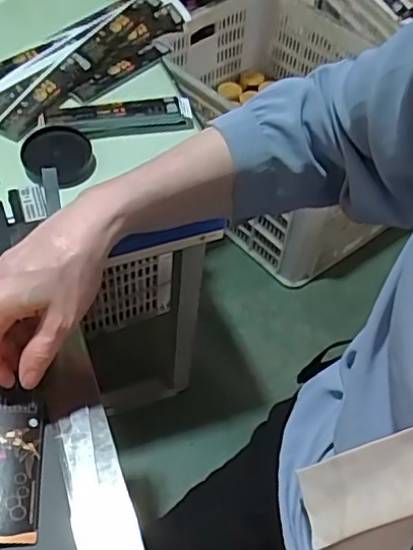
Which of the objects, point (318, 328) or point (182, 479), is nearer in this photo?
point (182, 479)

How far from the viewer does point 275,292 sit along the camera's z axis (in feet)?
4.663

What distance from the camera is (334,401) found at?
1.813 ft

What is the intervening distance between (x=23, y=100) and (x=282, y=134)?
0.493m

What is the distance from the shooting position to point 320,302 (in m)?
1.411

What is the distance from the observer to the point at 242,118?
0.489 meters

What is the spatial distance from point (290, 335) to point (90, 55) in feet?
2.364

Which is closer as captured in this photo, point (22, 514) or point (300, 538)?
point (22, 514)

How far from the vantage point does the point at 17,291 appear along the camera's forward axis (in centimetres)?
41.2

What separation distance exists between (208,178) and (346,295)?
101.5 cm

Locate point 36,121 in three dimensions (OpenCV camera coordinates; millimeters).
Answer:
(-231, -203, 825)

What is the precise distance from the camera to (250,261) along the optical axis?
1.465 metres

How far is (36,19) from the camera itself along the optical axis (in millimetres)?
1126

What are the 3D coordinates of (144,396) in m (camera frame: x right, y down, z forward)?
(-0.125, 0.250, 1.200)

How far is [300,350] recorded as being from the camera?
132.6cm

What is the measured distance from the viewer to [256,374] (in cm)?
127.7

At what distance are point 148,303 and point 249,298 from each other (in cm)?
23.8

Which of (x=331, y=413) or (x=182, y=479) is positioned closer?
(x=331, y=413)

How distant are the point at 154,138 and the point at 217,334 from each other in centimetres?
57.0

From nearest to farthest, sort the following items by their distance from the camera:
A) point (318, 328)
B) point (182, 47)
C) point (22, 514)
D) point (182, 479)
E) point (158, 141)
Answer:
1. point (22, 514)
2. point (158, 141)
3. point (182, 479)
4. point (318, 328)
5. point (182, 47)

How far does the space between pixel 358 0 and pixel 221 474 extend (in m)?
1.401

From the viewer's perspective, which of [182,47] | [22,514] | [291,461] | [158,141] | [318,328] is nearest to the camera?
[22,514]

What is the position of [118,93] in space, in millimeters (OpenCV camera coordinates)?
(-128, -254, 889)
